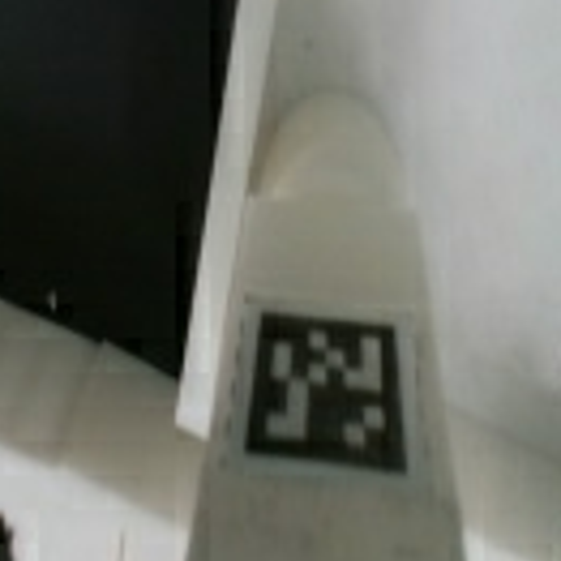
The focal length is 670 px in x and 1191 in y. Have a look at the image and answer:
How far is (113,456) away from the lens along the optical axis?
153 mm

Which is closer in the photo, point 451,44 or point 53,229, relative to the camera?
point 451,44

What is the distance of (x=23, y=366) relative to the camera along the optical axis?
6.30 inches

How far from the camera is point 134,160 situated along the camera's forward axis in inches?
6.18

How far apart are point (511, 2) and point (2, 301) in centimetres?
12.6

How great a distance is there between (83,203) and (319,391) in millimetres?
89

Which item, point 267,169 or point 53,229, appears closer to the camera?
point 267,169

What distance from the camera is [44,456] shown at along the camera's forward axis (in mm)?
148

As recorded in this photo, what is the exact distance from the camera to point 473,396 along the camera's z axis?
16.5 centimetres

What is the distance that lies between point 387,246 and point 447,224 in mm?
47

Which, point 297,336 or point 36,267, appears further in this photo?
point 36,267

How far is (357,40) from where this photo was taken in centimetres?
14.4

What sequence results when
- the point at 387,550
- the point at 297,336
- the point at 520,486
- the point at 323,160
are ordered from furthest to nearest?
1. the point at 520,486
2. the point at 323,160
3. the point at 297,336
4. the point at 387,550

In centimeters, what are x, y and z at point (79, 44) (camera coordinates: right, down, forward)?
(-4.5, -3.0, 15.0)

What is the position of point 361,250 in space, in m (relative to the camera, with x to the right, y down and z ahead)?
(0.013, -0.003, 0.111)

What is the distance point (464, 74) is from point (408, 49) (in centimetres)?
1.2

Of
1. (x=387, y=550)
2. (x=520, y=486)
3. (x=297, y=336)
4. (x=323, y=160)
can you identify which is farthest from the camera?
(x=520, y=486)

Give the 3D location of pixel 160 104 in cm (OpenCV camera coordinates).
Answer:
(-2.7, -2.3, 15.3)

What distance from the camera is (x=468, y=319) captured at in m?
0.160

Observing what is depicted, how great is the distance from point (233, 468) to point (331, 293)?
0.028 metres

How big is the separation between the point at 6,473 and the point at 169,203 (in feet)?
0.161

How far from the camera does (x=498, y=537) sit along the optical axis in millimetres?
147

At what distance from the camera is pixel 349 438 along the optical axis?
86 mm
